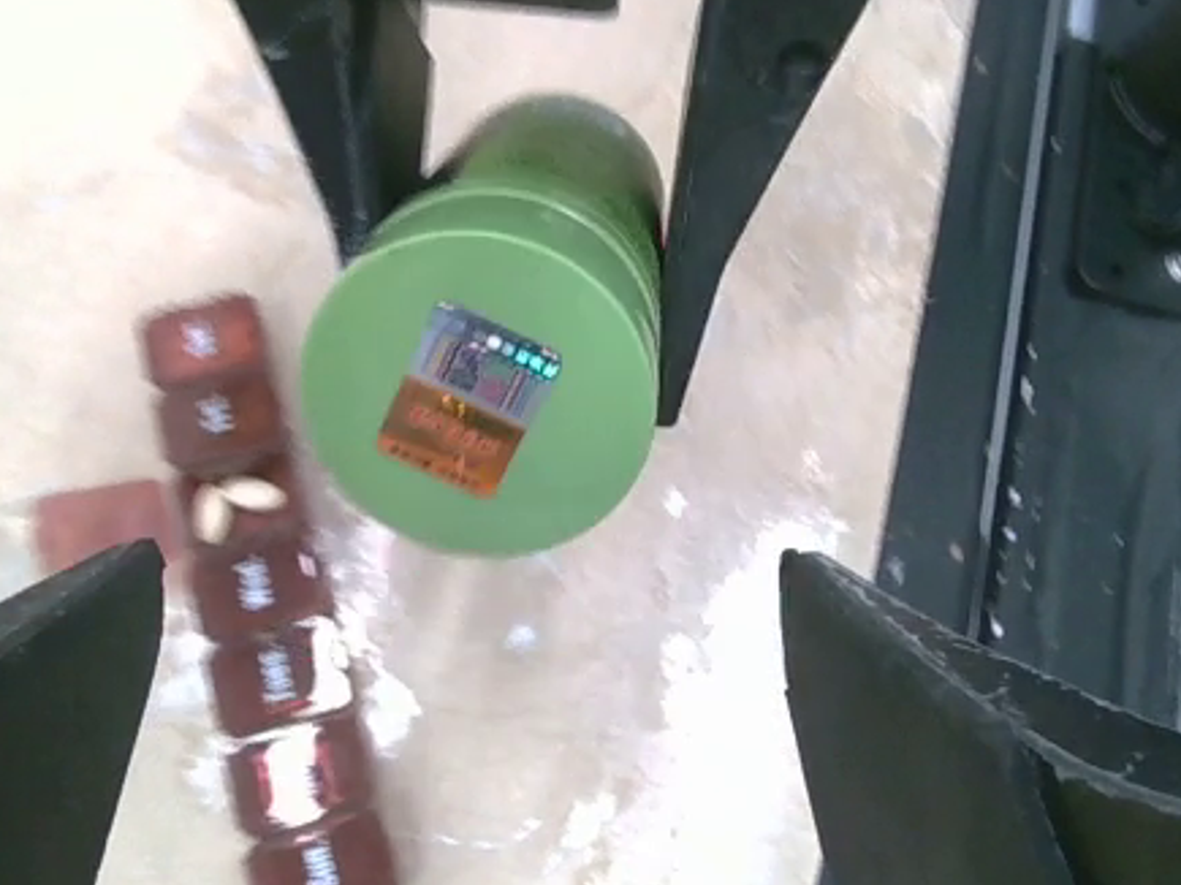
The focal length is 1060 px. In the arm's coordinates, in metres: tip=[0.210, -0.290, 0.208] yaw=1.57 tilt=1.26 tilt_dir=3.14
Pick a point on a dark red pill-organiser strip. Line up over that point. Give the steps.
Dark red pill-organiser strip: pixel (324, 872)
Where the gripper would land: (479, 742)
Offset right in the picture ≈ -0.042 m
Offset up in the picture ≈ -0.038 m
Picture right, in the arm's axes = (cos(yaw), sin(yaw)) = (cos(1.57), sin(1.57)) = (0.001, 1.000)
Picture up, in the arm's axes = (-sin(yaw), cos(yaw)) = (-1.000, 0.001)
Move = offset right · picture right + offset up · picture up = -0.042 · (0.001, 1.000) + (-0.038) · (-1.000, 0.001) = (0.038, -0.042) m
Goal = tip + move = (0.210, -0.290) + (0.038, -0.042) = (0.248, -0.332) m
Distance to move = √(0.038² + (-0.042)²) = 0.057 m
Lined up before the move (within 0.02 m)? 0.057 ≥ 0.02, so no
